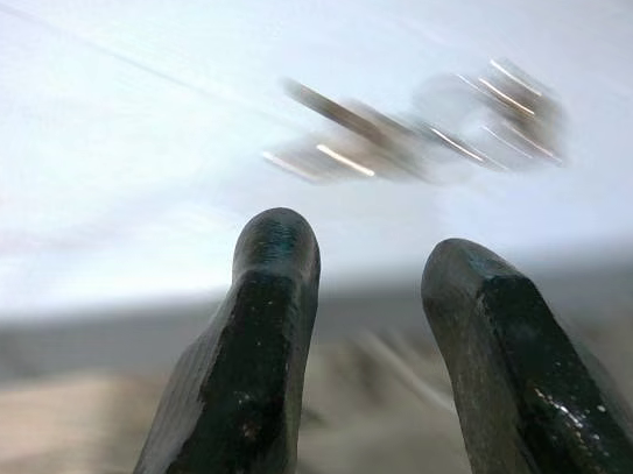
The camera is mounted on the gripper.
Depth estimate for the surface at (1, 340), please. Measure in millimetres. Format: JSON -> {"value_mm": 145}
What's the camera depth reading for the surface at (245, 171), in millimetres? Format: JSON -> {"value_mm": 185}
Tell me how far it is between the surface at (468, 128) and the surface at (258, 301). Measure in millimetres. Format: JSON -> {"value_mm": 164}
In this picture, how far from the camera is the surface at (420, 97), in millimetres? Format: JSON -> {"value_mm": 217}
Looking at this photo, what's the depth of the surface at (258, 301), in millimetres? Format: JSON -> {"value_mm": 68}
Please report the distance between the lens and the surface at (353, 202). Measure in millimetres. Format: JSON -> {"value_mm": 174}
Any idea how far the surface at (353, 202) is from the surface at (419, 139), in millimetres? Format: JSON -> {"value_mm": 47}
